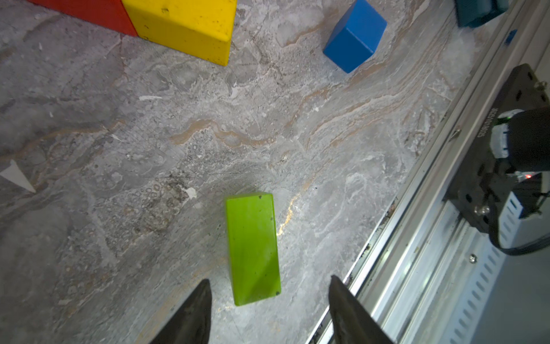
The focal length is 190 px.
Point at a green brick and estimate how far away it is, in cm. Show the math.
Position in the image: (253, 247)
Edge pixels: (228, 251), (277, 247)
Span in the image = √((277 − 228)² + (251 − 247)²) = 49 px
Actual span ≈ 3.0 cm
Distance = focal length × actual span / span in the image = 190 × 3.0 / 49 = 11.6 cm
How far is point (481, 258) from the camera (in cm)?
21.7
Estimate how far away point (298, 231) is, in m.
0.156
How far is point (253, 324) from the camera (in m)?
0.145
